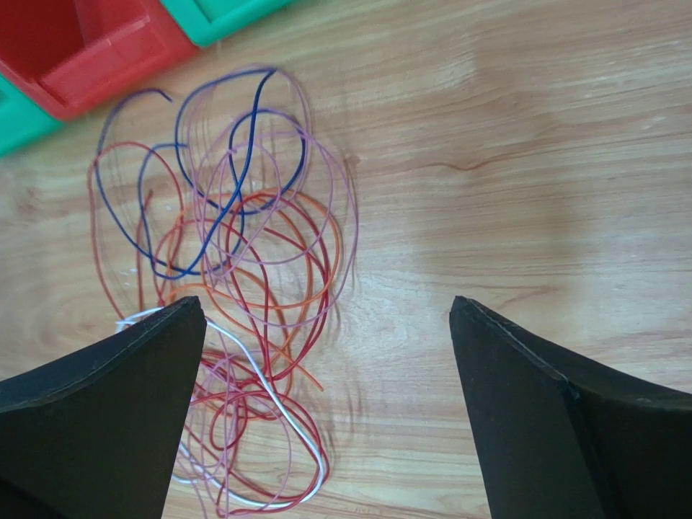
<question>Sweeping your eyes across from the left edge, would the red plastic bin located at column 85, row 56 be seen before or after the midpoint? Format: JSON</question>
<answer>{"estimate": "before"}</answer>
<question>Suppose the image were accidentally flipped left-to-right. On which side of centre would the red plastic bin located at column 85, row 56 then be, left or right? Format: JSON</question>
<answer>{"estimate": "right"}</answer>
